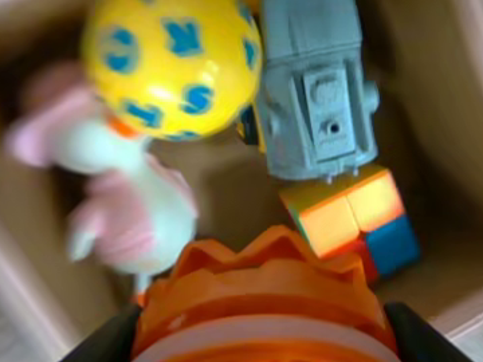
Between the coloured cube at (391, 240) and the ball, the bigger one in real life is the ball.
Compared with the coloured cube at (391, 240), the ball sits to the left in the photo.
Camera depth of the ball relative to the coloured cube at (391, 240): closer.
